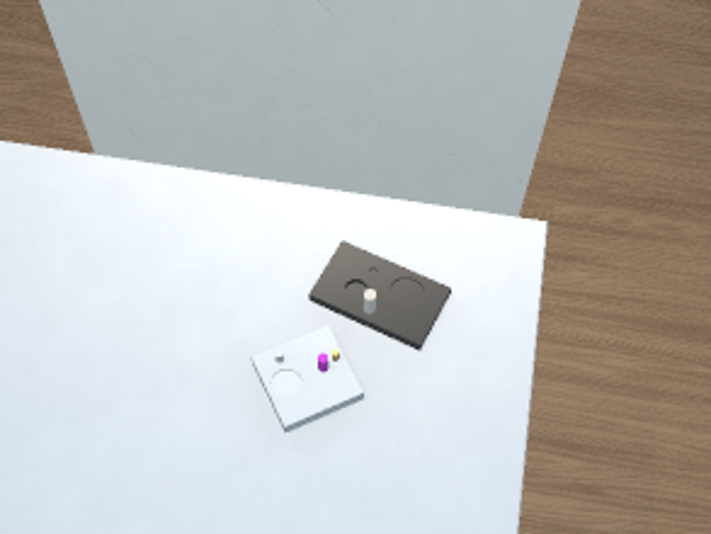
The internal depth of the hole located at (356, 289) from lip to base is 1.0 centimeters.
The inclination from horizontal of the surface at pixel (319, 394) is 1°.
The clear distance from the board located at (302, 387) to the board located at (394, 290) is 2.9 centimeters.
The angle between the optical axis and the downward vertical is 32°.
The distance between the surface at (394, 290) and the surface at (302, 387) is 17.8 centimeters.
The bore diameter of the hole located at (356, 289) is 3.0 centimeters.
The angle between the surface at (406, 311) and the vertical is 84°.
